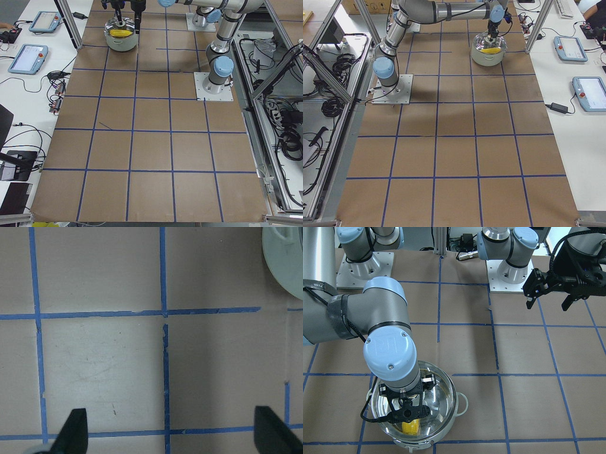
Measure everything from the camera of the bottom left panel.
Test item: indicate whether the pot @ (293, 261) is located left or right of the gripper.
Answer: Right, no doubt.
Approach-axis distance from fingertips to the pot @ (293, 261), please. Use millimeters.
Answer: The pot @ (293, 261) is 267 millimeters ahead.
